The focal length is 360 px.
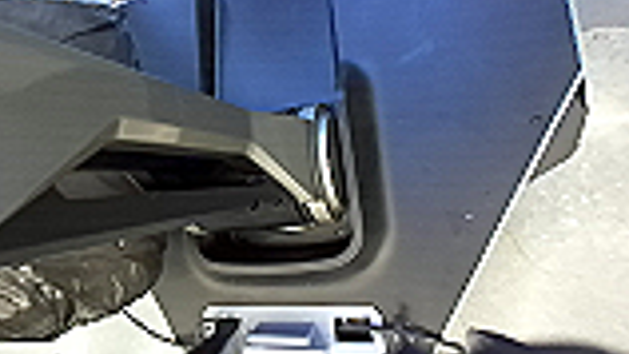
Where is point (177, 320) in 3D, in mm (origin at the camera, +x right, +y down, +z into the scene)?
(-184, 192, 478)

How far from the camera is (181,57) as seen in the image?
50.8 centimetres

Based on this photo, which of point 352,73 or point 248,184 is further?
point 352,73

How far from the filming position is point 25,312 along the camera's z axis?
0.292 metres

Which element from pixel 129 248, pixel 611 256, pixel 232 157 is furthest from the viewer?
pixel 611 256

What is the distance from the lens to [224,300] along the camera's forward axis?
17.86 inches

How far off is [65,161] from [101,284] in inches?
9.73

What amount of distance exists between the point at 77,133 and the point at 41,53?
1.20 inches

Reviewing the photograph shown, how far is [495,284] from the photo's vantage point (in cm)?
63.2

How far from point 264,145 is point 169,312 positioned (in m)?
0.334

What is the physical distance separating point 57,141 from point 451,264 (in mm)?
351

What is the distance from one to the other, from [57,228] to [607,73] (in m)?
0.719

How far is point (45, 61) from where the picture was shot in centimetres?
12.9

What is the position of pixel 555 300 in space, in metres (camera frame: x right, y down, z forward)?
(0.395, 0.203, 0.603)

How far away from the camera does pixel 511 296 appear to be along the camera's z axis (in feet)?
2.039

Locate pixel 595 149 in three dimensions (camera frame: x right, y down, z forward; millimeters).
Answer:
(444, -44, 581)

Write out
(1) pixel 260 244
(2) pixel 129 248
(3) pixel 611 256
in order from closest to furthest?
(2) pixel 129 248, (1) pixel 260 244, (3) pixel 611 256

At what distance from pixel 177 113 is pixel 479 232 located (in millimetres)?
309

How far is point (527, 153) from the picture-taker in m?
0.356

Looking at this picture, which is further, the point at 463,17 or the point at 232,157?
the point at 463,17

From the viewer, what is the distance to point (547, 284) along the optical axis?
60.5 cm

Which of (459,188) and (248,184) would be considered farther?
(459,188)

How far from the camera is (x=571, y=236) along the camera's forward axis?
23.44 inches
